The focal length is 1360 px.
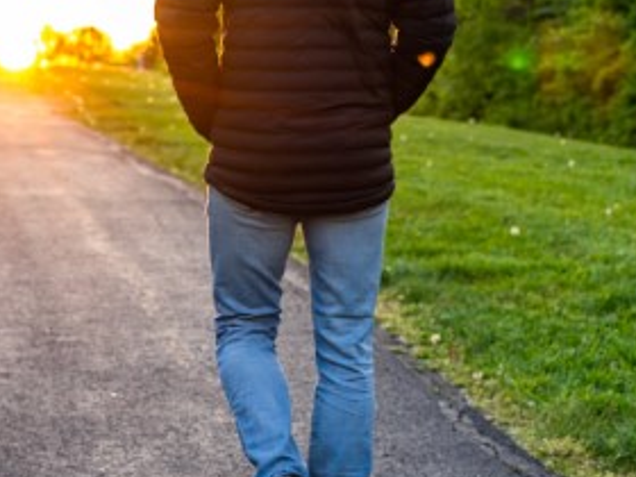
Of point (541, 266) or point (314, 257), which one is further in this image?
point (541, 266)

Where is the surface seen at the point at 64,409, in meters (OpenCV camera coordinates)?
(-1.07, 0.72, 5.75)

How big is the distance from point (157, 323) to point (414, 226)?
3504mm

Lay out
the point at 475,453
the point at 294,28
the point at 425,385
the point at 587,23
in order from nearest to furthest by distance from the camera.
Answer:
the point at 294,28 → the point at 475,453 → the point at 425,385 → the point at 587,23

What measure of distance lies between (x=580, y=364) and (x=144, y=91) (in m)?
18.6

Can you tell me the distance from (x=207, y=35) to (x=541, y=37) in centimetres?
2409

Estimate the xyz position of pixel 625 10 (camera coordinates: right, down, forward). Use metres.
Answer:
(5.53, -4.12, 24.68)

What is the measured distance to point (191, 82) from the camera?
3.86m

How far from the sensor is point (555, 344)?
22.9 ft

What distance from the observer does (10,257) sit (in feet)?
29.4

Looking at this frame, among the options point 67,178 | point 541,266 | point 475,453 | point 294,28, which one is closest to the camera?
point 294,28

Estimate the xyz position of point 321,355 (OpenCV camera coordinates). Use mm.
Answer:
(8, 343, 4081)

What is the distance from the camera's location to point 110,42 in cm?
5662

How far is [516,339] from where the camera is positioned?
7069mm

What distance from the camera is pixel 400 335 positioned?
24.1 ft

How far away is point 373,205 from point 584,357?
304cm

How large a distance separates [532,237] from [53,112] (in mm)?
11507

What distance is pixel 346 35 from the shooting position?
3.80 m

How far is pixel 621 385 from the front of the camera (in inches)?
246

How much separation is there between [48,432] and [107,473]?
554mm

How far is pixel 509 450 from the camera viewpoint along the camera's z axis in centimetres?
544

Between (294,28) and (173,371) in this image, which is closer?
(294,28)

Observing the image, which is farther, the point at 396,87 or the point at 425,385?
the point at 425,385
